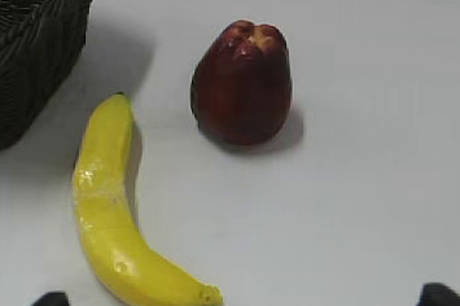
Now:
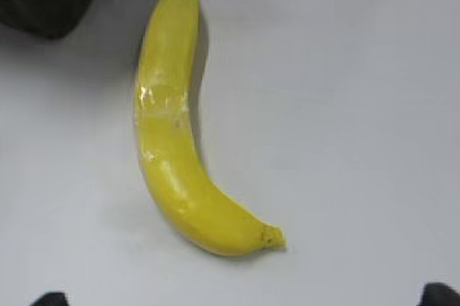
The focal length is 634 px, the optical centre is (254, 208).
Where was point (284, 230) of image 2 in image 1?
[220, 289]
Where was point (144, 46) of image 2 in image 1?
[82, 143]
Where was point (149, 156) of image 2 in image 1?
[88, 226]
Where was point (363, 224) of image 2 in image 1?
[297, 282]
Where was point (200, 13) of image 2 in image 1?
[133, 122]
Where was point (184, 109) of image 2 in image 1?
[121, 190]
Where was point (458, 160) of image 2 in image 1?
[376, 222]
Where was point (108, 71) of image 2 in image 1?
[48, 173]
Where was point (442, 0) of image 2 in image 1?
[342, 104]
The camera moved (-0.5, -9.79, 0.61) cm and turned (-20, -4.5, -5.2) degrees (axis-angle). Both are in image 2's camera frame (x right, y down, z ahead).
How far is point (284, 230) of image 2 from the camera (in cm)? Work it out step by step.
Same point in image 1: (220, 289)
Lens distortion: small
Without the rotation = (220, 289) rotated by (20, 4.5, 5.2) degrees = (273, 64)
Shift in y = 64 - 230 = -166 px
Pixels from centre = 64 - 208 = -144 px
Depth = (focal length * move down - pixels from centre * move ahead) / shift = (634 * (-9.79) - (-144) * 0.61) / (-166) = (-6206.86 - (-87.84)) / (-166) = -6119.02 / (-166) = 36.9 cm
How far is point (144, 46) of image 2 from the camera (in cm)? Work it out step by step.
Same point in image 1: (82, 143)
Lens distortion: small
Without the rotation = (82, 143) rotated by (20, 4.5, 5.2) degrees = (137, -111)
Shift in y = -111 - 46 = -157 px
Pixels from centre = -111 - 208 = -319 px
Depth = (focal length * move down - pixels from centre * move ahead) / shift = (634 * (-9.79) - (-319) * 0.61) / (-157) = (-6206.86 - (-194.59)) / (-157) = -6012.27 / (-157) = 38.3 cm
